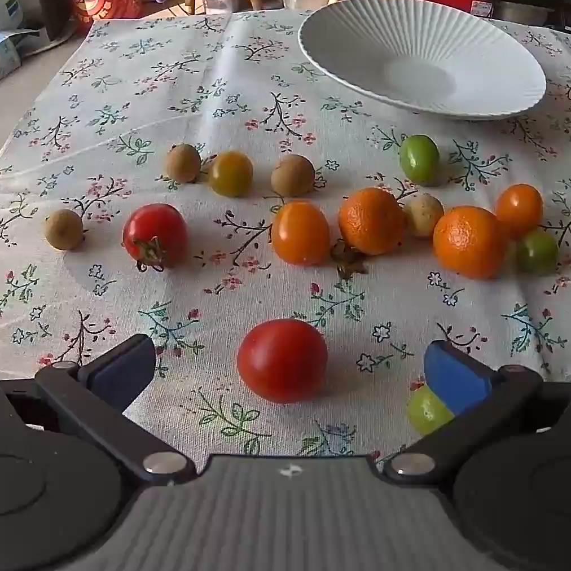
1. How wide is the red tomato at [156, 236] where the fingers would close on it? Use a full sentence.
For the red tomato at [156, 236], the width is 3.6 centimeters.
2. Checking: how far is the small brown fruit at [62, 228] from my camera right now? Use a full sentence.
From the viewpoint of this photo, the small brown fruit at [62, 228] is 23.0 centimeters away.
